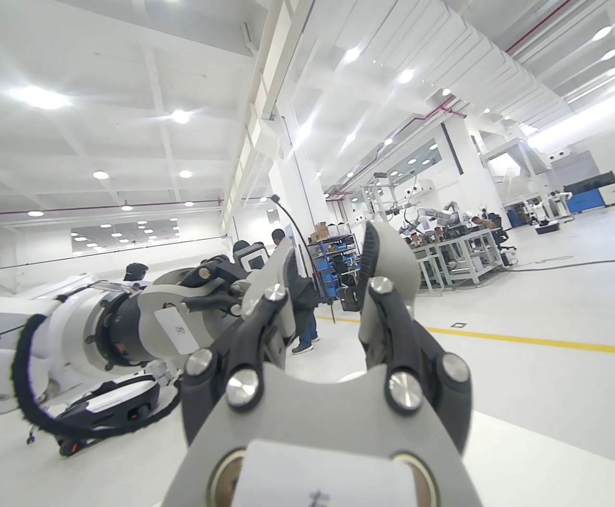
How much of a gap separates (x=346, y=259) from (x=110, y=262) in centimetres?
638.3

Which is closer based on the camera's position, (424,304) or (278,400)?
(278,400)

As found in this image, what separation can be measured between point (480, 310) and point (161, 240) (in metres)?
7.78

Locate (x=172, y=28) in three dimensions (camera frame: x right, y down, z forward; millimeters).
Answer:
(-2020, -2756, 2817)

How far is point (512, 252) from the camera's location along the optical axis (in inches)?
157.77

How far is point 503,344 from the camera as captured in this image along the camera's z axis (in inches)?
64.81

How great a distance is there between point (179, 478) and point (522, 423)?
1596 millimetres

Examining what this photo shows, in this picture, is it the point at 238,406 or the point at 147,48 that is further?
the point at 147,48

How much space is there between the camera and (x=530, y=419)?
1.01 m

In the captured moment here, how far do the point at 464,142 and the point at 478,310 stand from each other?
5.10 metres

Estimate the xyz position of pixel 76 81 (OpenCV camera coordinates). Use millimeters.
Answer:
(-3523, -2208, 2996)

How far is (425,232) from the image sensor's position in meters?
3.92

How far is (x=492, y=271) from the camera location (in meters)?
3.82

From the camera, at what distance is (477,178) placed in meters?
5.51

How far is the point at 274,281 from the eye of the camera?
0.315 ft

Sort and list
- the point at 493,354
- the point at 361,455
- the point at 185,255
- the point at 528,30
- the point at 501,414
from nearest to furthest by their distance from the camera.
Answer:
1. the point at 361,455
2. the point at 501,414
3. the point at 493,354
4. the point at 528,30
5. the point at 185,255

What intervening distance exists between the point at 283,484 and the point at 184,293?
12.5cm

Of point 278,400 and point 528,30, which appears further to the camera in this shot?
point 528,30

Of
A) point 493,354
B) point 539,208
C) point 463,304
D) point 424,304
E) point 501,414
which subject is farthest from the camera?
point 539,208

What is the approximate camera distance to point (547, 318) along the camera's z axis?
1.81 meters

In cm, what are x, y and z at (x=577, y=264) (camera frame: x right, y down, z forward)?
(336.1, 36.5, 285.5)

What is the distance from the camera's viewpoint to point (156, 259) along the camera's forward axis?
6225 mm

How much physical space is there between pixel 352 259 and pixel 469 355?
2875 millimetres
